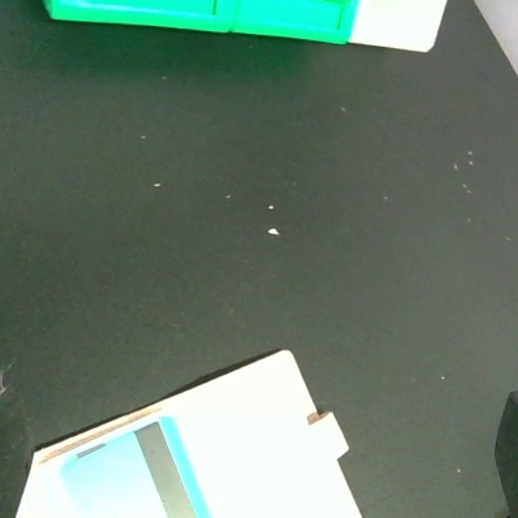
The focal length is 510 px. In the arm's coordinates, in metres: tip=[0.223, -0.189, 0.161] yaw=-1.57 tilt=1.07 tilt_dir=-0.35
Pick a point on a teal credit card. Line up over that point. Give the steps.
Teal credit card: at (132, 486)
Where the gripper would land: (70, 483)
Error right in the image ≈ 0.026 m
Error up in the image ≈ 0.000 m
Image right, in the arm's axes = (cos(yaw), sin(yaw)) = (cos(-1.57), sin(-1.57)) = (0.001, -1.000)
Image up, in the arm's axes = (-sin(yaw), cos(yaw)) = (1.000, 0.001)
Move = error right × image right + error up × image up = 0.026 × (0.001, -1.000) + 0.000 × (1.000, 0.001) = (0.000, -0.026) m
New position = tip + move = (0.223, -0.189) + (0.000, -0.026) = (0.223, -0.215) m
Distance to move = √(0.000² + (-0.026)²) = 0.026 m
Lined up to begin with (within 0.02 m)? 0.026 ≥ 0.02, so no
